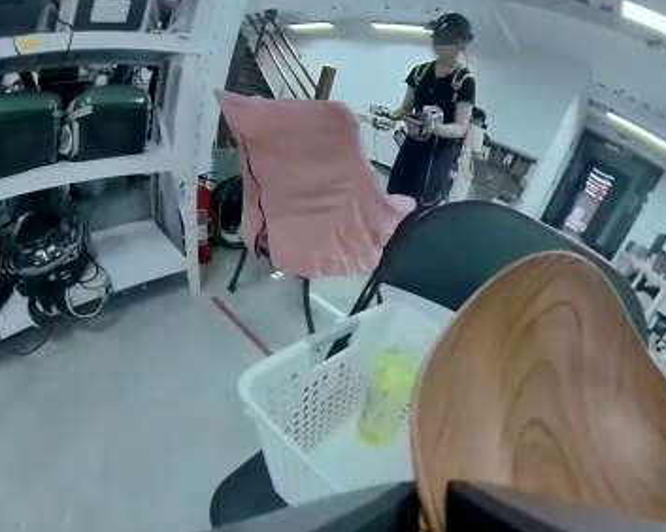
The estimated depth of the spot at pixel (287,372) from the camera is two hundred seventy-one millimetres.
The camera sees the wooden bowl at (572,406) at a depth of one hundred eighteen millimetres.
The spot at pixel (536,149) is at a depth of three thousand ninety millimetres.
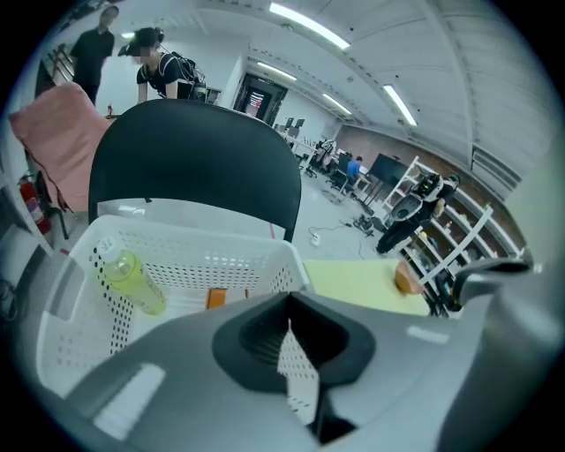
The estimated depth of the white basket at (204,237) from the camera is one hundred eighty-four millimetres.
The camera sees the black chair at (195,160) at a depth of one hundred eighty-six millimetres.
The spot at pixel (342,234) is at a depth of one thousand seven hundred eighty-seven millimetres.
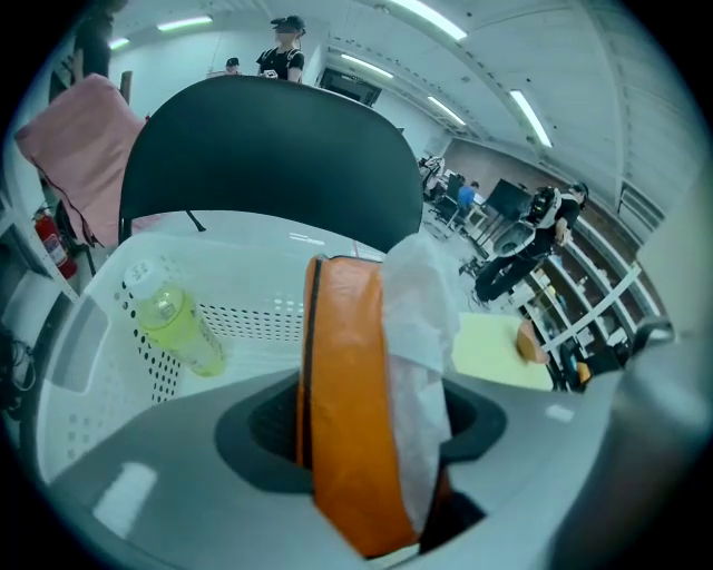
The estimated depth of the chair at (267,156) from the camera is one hundred fifty-one millimetres.
The camera sees the spot at pixel (482,249) at a depth of three thousand three hundred thirty-seven millimetres.
The spot at pixel (212,331) is at a depth of two hundred sixteen millimetres.
